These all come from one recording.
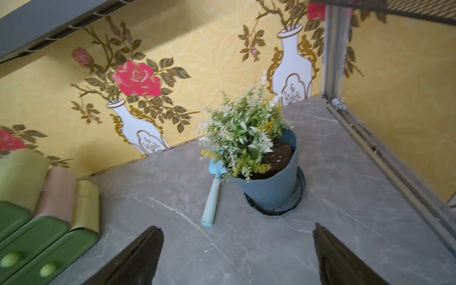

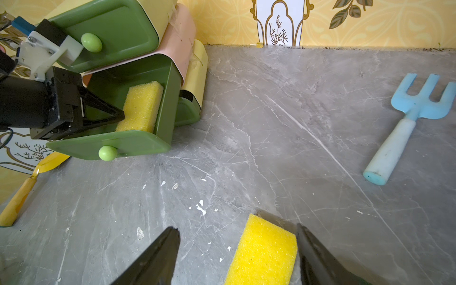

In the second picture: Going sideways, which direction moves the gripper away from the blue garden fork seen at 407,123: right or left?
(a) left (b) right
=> (a) left
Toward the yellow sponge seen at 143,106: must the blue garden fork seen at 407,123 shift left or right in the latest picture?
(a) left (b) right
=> (a) left
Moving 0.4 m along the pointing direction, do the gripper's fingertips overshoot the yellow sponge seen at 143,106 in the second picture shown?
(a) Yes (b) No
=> (a) Yes
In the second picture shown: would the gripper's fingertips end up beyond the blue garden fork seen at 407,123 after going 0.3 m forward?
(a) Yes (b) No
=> (a) Yes
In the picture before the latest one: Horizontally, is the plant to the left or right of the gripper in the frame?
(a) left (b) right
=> (b) right
